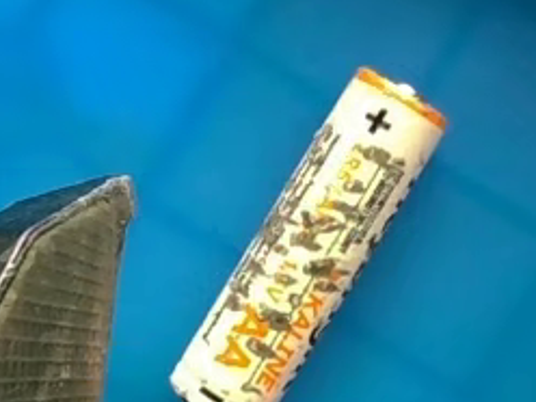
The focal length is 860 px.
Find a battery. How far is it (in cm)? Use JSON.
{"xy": [366, 156], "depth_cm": 11.6}
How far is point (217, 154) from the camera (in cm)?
13.2
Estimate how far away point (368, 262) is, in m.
0.129
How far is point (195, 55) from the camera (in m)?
0.133
